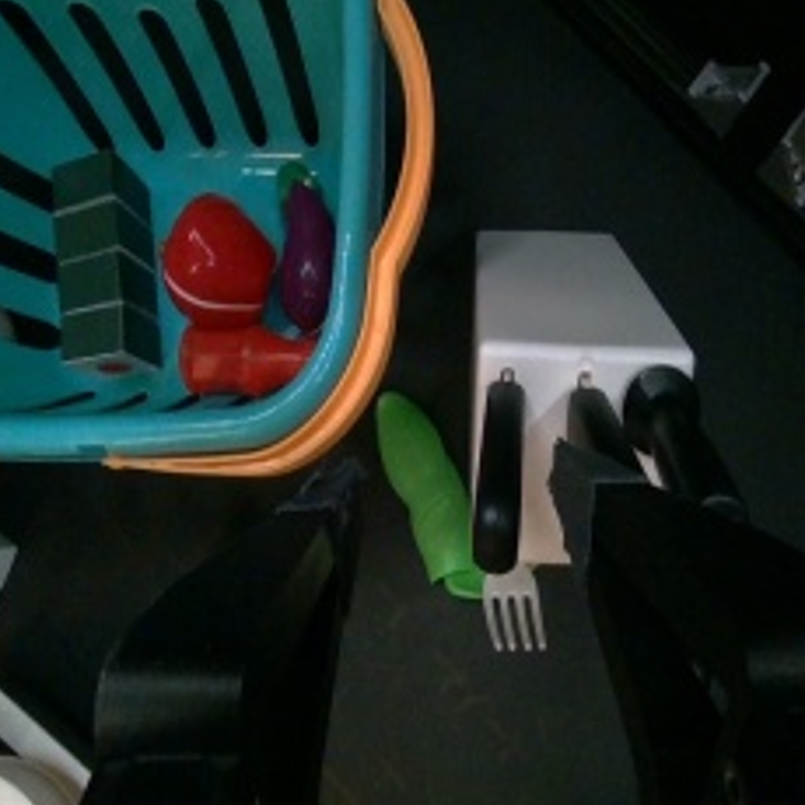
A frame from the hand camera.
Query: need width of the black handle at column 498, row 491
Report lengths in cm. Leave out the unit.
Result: 1.1
